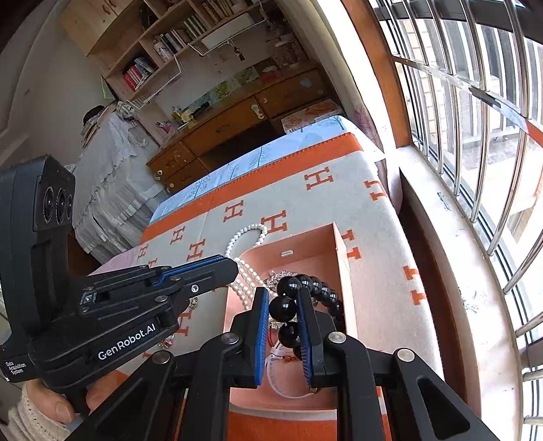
How far from the camera would you say point (x=228, y=200) is?
A. 9 inches B. 19 inches
-> B.
Give me the range from the camera to point (x=231, y=68).
A. 36 inches B. 52 inches C. 25 inches D. 75 inches
-> B.
Say which is nearer to the lens: point (x=458, y=247) or point (x=119, y=125).
A. point (x=119, y=125) B. point (x=458, y=247)
-> B.
I'd like the distance from the camera to point (x=116, y=139).
A. 30 inches B. 48 inches C. 77 inches D. 124 inches
-> B.
